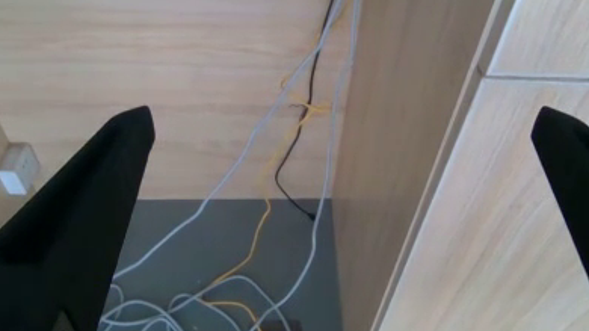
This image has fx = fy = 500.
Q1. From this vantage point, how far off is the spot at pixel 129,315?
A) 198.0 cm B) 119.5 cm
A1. B

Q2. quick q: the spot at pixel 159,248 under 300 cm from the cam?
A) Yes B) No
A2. A

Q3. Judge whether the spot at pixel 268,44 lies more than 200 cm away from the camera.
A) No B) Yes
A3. A

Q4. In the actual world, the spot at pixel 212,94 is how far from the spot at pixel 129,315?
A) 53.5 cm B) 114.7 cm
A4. A

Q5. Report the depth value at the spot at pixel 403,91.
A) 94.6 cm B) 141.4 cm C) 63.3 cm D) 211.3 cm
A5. C

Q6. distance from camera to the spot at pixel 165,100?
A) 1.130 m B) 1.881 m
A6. A

